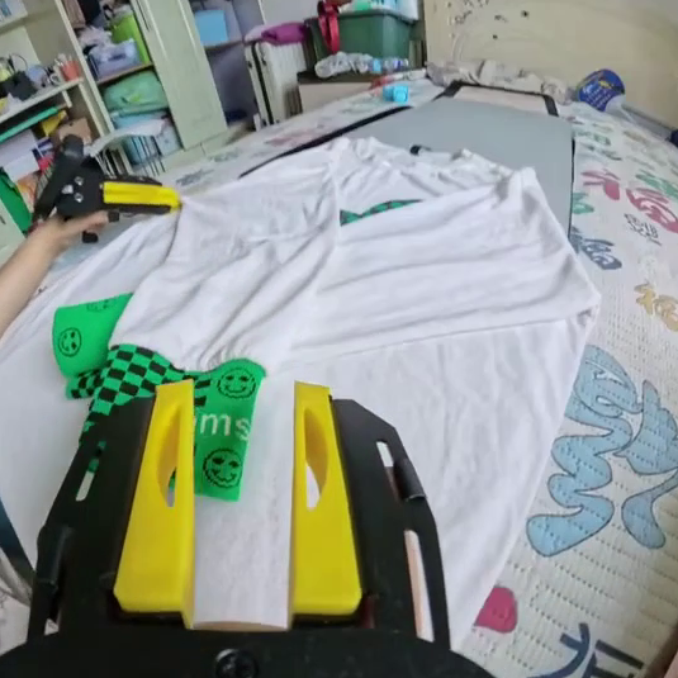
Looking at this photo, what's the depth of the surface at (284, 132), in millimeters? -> 1000 mm.
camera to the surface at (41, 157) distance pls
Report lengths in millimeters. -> 1862 mm.
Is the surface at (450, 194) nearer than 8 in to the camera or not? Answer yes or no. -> No.
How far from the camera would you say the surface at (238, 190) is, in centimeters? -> 58.0 cm.
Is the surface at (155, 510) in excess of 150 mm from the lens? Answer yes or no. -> No.
